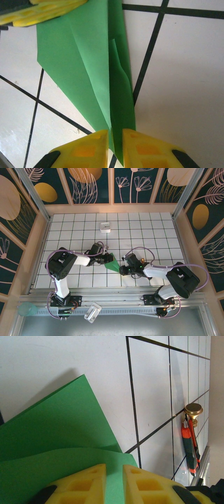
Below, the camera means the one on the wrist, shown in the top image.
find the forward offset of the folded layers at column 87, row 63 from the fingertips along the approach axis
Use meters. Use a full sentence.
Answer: The forward distance from the fingertips along the gripper's axis to the folded layers at column 87, row 63 is 0.036 m.
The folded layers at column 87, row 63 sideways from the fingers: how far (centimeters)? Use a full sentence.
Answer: Laterally, the folded layers at column 87, row 63 lies away from the gripper tips by 2.1 cm to the left.
